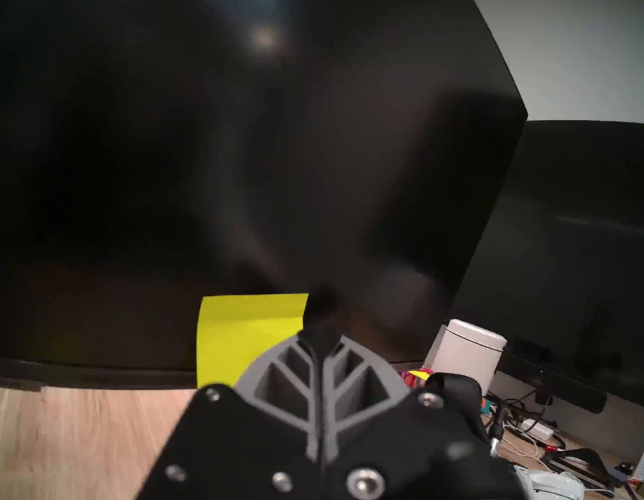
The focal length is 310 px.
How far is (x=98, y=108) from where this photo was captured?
11.0 centimetres

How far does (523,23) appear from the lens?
4.630 ft

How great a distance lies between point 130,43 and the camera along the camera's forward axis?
10.8 cm

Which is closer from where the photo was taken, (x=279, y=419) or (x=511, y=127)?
(x=279, y=419)

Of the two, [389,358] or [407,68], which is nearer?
[407,68]

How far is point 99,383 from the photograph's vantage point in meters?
0.14

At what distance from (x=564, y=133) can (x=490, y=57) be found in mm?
1158

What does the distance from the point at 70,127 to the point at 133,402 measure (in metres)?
0.48

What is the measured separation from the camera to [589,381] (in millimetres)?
840

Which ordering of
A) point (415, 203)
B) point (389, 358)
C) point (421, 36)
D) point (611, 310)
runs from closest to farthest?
1. point (421, 36)
2. point (415, 203)
3. point (389, 358)
4. point (611, 310)

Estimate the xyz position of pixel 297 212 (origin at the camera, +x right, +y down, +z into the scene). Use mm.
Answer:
(-15, -23, 185)

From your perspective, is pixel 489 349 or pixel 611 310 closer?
pixel 489 349

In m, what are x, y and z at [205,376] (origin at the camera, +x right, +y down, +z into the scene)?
(-0.070, 0.076, 0.176)

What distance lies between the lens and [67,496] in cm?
22.5

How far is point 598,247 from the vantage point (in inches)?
35.70

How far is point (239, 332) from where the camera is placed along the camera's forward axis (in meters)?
0.18

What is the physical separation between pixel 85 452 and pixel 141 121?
40.1 centimetres

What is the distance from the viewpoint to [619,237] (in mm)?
856

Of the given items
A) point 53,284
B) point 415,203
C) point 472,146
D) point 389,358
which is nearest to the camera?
point 53,284

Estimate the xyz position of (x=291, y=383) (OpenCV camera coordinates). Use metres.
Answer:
(-0.009, 0.038, 0.084)

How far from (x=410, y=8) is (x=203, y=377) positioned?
27.2cm

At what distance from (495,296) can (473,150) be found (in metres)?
1.06

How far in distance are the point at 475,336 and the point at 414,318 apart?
59.4 cm
